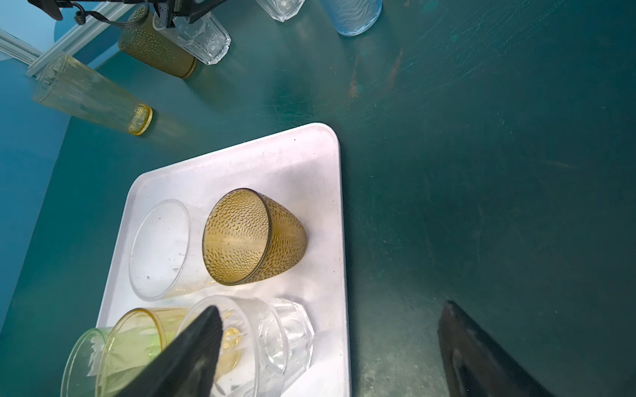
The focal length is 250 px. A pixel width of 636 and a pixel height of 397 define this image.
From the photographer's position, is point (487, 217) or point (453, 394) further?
point (487, 217)

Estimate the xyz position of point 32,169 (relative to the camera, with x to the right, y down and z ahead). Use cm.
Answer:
(-69.5, -6.8, 62.7)

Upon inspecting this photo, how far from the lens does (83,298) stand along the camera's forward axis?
0.446 meters

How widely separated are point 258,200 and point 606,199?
262mm

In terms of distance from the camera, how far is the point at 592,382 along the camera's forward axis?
16.1 centimetres

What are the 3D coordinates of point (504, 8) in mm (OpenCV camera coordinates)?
(183, -174, 225)

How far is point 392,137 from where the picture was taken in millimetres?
251

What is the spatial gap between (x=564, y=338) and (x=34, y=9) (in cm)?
104.7

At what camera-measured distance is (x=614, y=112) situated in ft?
0.575

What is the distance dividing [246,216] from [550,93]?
11.33 inches

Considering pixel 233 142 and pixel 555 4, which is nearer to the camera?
pixel 555 4

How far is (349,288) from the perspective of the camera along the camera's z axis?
241mm

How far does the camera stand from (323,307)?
0.247 metres

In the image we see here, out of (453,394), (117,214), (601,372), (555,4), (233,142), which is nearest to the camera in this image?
(453,394)

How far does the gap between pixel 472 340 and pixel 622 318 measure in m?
0.168

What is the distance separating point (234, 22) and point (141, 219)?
1.174 ft

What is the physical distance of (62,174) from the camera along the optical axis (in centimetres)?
62.3

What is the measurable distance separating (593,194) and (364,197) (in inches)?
6.63

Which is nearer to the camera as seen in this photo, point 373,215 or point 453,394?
point 453,394

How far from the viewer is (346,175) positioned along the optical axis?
267 millimetres

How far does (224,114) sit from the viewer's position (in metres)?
0.388

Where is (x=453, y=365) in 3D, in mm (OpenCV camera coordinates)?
(46, 52, 89)

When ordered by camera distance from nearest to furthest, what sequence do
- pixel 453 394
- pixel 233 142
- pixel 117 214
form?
pixel 453 394 → pixel 233 142 → pixel 117 214
